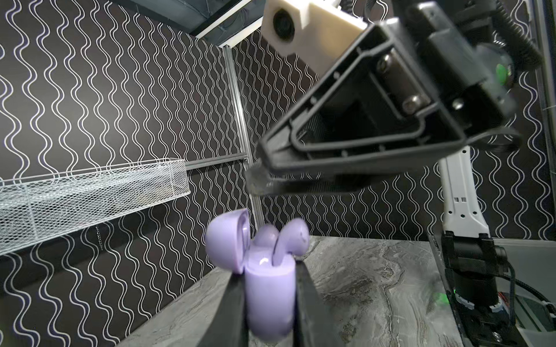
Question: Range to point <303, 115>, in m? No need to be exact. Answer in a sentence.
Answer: Measured from the camera, point <303, 115> is 0.09 meters away.

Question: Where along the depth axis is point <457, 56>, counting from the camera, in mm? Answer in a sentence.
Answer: From the viewpoint of this photo, point <457, 56> is 82 millimeters away.

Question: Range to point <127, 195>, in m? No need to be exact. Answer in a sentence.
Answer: The camera is separated from point <127, 195> by 0.48 meters.

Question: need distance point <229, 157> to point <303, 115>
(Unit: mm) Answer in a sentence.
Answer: In the real scene, point <229, 157> and point <303, 115> are separated by 885 millimeters, point to point.

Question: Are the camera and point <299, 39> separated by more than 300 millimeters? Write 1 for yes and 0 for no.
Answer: 0

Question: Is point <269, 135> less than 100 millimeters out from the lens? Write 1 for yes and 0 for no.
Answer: 1

